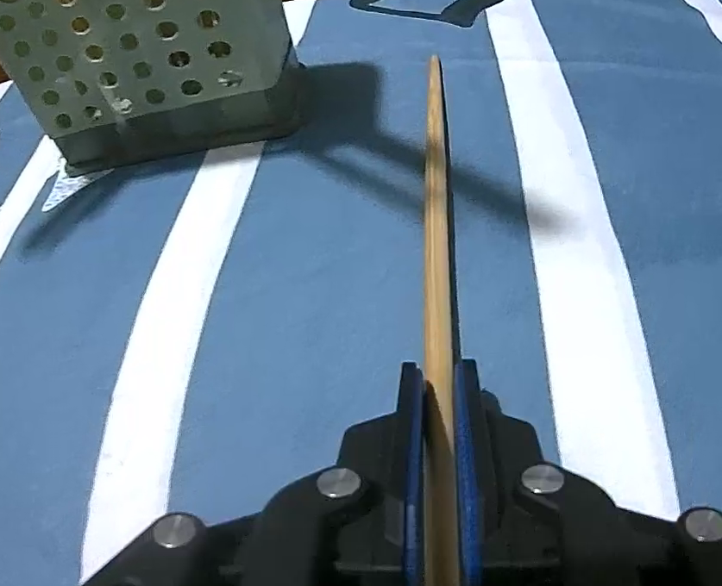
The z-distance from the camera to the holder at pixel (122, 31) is seven inches.
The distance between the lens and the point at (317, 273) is seven inches.
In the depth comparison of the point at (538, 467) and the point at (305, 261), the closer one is the point at (538, 467).
